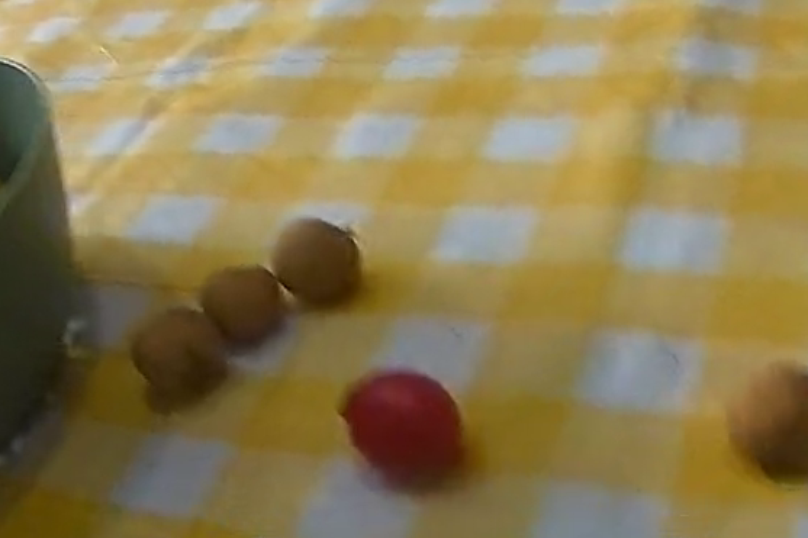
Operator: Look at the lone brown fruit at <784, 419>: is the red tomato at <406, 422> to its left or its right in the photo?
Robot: left
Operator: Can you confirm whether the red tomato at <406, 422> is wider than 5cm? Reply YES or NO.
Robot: NO
